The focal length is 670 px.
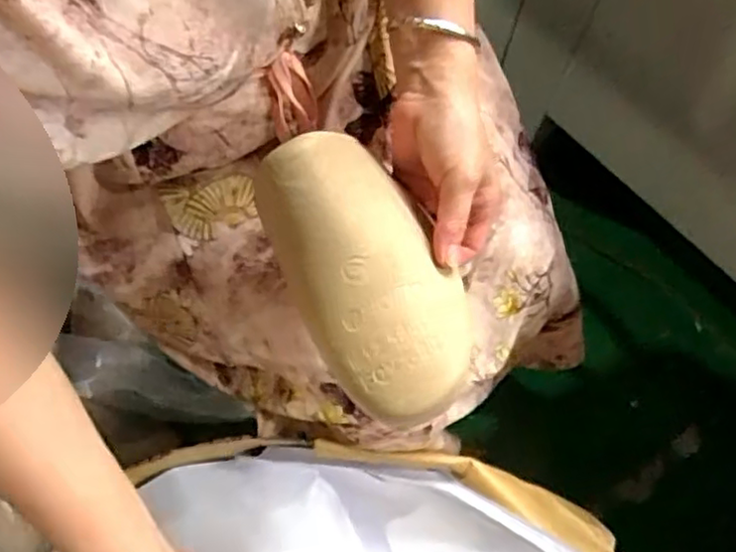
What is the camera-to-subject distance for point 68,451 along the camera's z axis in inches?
15.53

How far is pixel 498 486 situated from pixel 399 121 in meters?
0.333

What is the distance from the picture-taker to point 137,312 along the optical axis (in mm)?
549

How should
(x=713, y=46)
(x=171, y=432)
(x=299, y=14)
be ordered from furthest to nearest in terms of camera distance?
(x=171, y=432) > (x=713, y=46) > (x=299, y=14)

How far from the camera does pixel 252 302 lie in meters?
0.527

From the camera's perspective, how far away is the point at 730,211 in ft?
2.596

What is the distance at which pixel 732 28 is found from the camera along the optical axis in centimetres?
67.0

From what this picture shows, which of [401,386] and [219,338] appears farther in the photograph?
[219,338]

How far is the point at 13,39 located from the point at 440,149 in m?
0.245

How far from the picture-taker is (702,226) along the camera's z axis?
0.843 metres

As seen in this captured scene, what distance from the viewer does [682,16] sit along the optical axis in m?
0.710

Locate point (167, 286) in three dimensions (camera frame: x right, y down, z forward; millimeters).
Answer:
(-159, 8, 530)

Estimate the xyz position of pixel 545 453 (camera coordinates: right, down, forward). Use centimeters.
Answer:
(27.9, 27.9, 105.5)

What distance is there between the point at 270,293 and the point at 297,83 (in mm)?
159

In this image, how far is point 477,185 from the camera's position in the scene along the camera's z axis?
0.425 m

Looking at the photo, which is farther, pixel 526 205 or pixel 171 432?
pixel 171 432

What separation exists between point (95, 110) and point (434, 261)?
21.9cm

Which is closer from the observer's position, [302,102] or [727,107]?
[302,102]

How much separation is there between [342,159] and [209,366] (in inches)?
12.20

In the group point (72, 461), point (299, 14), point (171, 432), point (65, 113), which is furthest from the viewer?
point (171, 432)

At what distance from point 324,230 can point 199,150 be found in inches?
5.58

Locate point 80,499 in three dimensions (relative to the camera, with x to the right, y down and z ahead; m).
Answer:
(-0.168, 0.131, 0.391)

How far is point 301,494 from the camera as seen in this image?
62.5 centimetres
